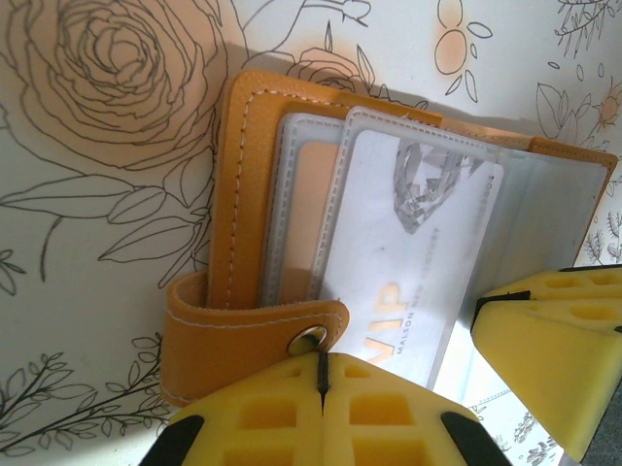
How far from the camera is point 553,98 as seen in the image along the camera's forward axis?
0.438 ft

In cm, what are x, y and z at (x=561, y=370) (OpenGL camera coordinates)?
(6.3, -3.5, -9.5)

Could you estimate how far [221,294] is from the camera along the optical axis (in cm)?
7.7

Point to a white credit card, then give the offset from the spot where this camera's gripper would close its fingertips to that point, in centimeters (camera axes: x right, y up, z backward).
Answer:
(418, 263), offset (2.6, 2.6, -0.9)

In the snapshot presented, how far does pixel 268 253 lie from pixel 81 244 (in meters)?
0.035

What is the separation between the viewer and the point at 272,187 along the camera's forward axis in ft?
0.252

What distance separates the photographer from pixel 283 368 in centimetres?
8.1

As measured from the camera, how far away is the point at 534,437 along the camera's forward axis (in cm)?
22.3

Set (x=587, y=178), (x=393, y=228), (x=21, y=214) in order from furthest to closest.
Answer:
1. (x=587, y=178)
2. (x=393, y=228)
3. (x=21, y=214)

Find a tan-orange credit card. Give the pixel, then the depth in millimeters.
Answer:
(299,218), 81 millimeters

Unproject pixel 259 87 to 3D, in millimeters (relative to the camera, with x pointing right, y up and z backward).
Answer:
(-10, 27, -70)

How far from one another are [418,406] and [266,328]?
32mm

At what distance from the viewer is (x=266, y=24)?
7.4 cm

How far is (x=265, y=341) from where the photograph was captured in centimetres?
7.7

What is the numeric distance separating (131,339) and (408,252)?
0.068m

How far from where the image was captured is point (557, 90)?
133 mm

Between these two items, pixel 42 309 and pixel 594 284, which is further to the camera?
pixel 594 284

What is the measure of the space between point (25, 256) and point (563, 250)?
0.172 metres

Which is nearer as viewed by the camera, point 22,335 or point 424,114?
point 22,335
